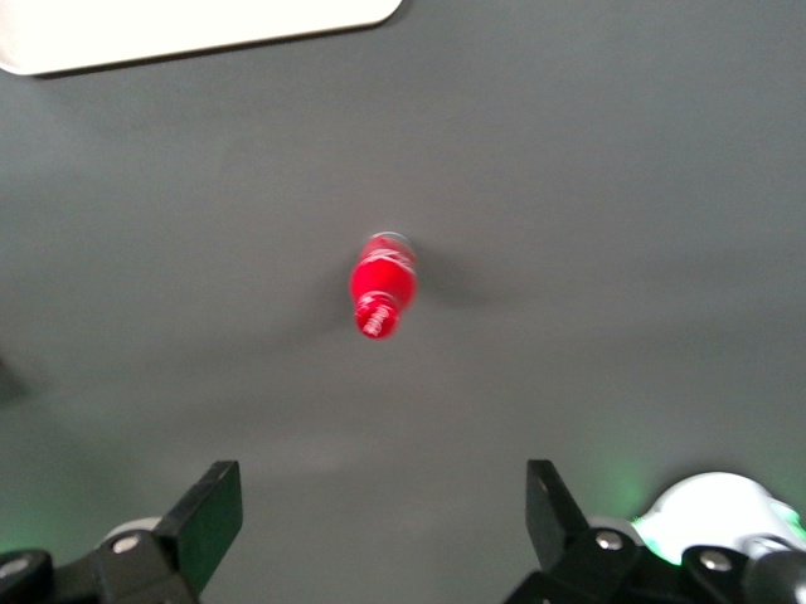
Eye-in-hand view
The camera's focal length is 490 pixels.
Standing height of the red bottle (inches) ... 6.9
